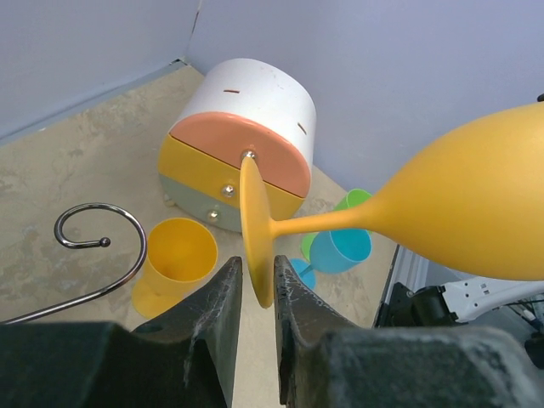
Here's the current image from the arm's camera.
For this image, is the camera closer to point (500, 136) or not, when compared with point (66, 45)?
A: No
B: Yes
B

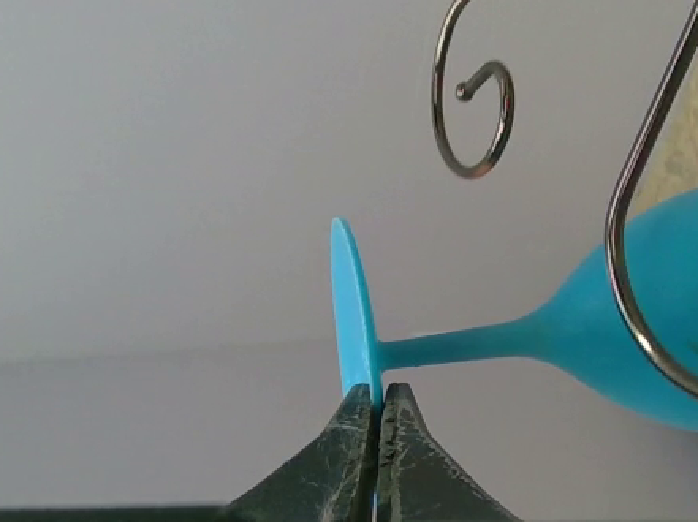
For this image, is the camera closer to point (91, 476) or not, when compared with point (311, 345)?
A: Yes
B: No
A

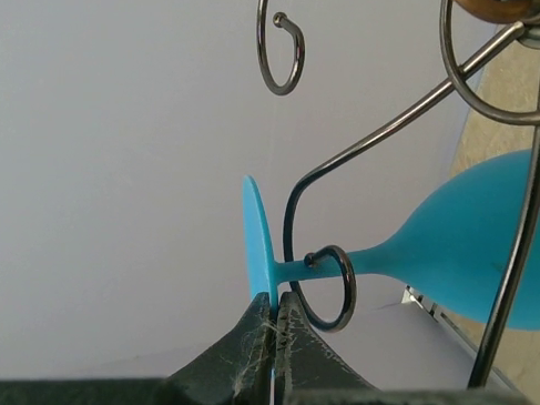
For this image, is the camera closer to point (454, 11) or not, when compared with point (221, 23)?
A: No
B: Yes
A

